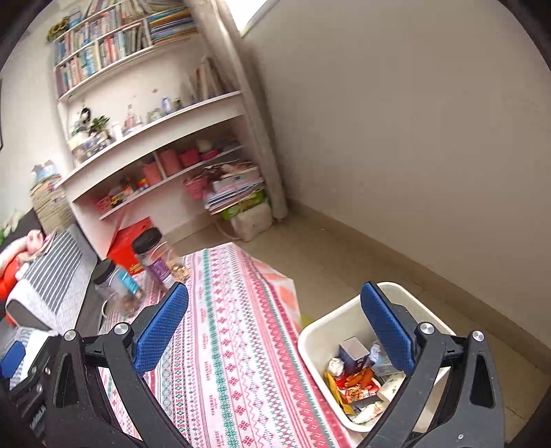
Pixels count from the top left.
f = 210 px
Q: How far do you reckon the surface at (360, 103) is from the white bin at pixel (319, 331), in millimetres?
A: 592 mm
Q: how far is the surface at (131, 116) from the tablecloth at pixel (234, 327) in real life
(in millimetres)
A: 1187 mm
